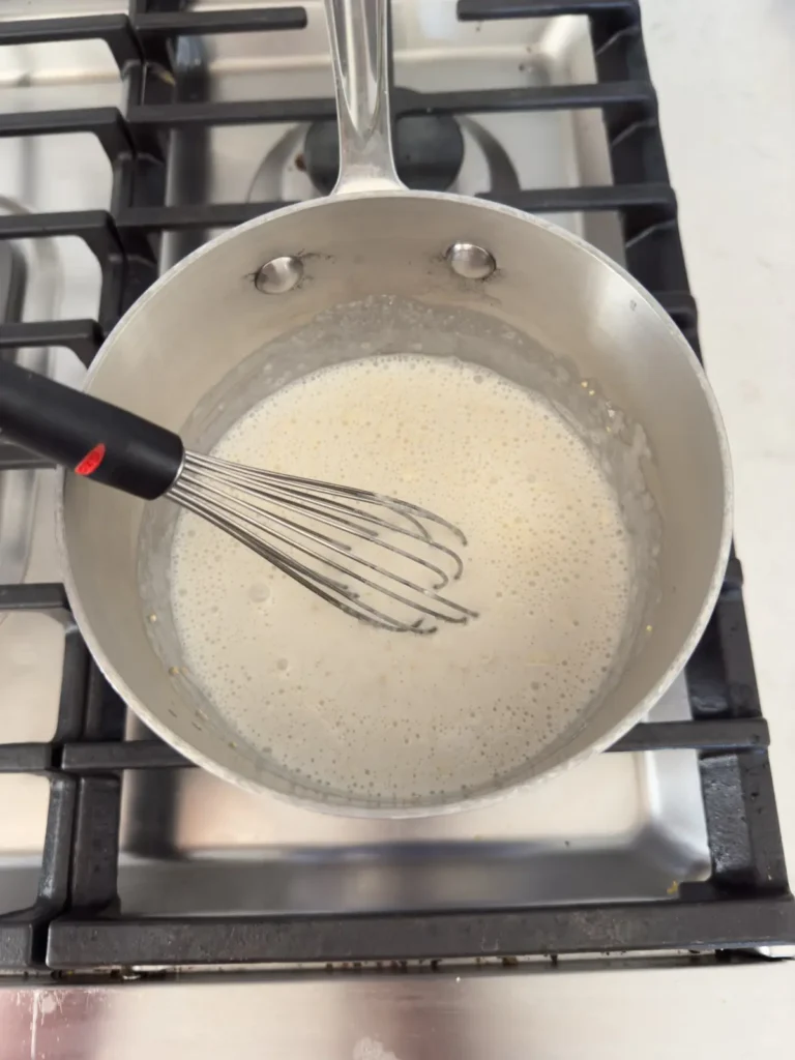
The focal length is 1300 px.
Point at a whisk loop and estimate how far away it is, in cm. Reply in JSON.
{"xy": [334, 540], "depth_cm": 43.6}
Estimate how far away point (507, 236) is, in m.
0.409
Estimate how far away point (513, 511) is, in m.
0.453
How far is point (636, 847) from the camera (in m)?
0.386
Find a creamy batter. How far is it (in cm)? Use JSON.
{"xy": [453, 669], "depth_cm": 42.3}
